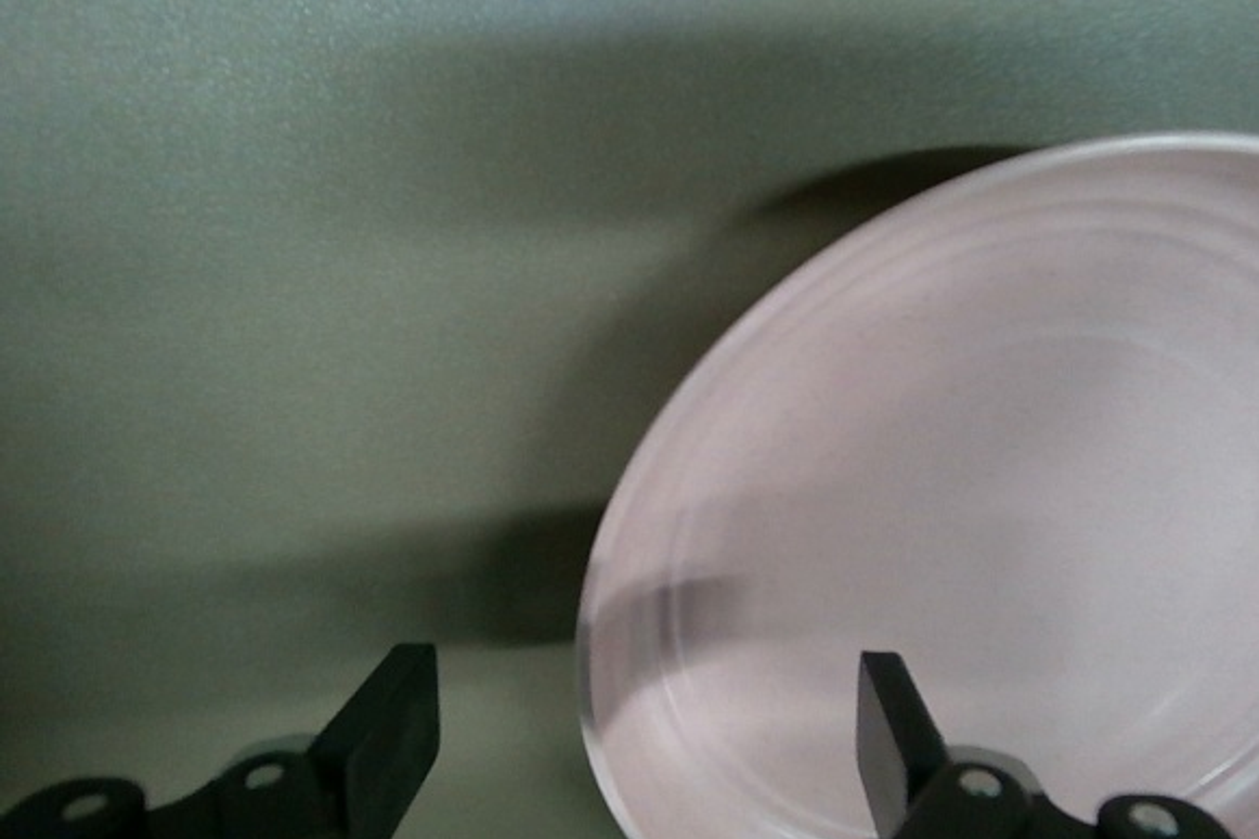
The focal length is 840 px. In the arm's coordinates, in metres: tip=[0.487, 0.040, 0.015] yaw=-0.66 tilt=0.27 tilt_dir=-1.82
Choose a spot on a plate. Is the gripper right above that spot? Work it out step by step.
Plate: at (1039, 510)
Going straight down, the gripper lands at: (645, 681)
Offset right in the picture ≈ 0.087 m
Offset up in the picture ≈ 0.027 m
Picture right, in the arm's axes = (cos(yaw), sin(yaw)) = (cos(-0.66), sin(-0.66)) = (0.790, -0.613)
Picture up, in the arm's axes = (-sin(yaw), cos(yaw)) = (0.613, 0.790)
Move = offset right · picture right + offset up · picture up = 0.087 · (0.790, -0.613) + 0.027 · (0.613, 0.790) = (0.085, -0.032) m
New position = tip + move = (0.487, 0.040) + (0.085, -0.032) = (0.572, 0.008) m
Length of the move = √(0.085² + (-0.032)²) = 0.091 m
Lined up (within 0.02 m)? 0.091 ≥ 0.02, so no
